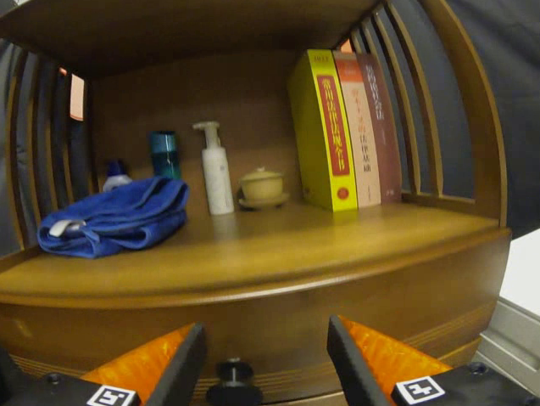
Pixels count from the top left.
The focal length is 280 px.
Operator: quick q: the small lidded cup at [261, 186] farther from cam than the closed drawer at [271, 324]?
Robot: yep
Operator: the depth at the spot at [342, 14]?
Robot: around 38.0cm
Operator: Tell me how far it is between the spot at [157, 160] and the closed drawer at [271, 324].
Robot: around 44.7cm
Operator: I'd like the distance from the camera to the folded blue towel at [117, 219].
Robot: around 29.9cm
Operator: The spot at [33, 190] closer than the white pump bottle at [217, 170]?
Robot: yep
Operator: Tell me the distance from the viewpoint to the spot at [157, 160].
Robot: around 50.9cm
